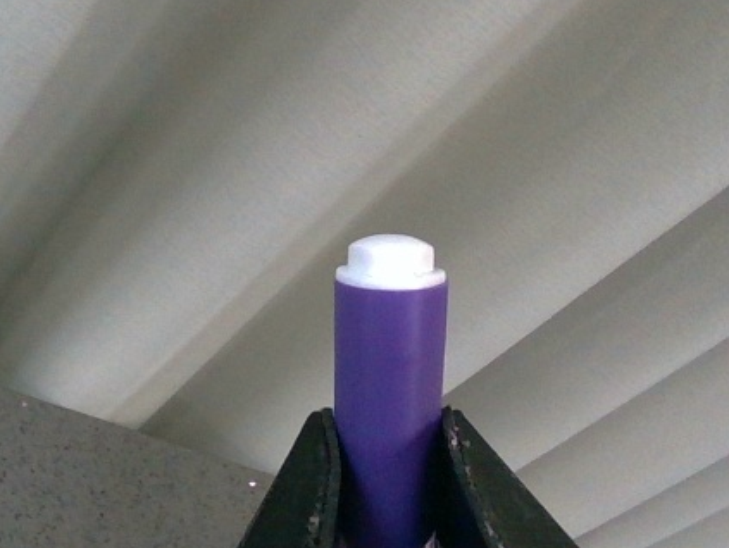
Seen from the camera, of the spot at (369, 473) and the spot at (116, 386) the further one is the spot at (116, 386).
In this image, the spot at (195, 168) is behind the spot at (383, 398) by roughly 0.238 m.
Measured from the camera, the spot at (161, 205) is 0.335 m away.
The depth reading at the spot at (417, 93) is 0.289 m.
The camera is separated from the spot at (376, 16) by 0.282 m.
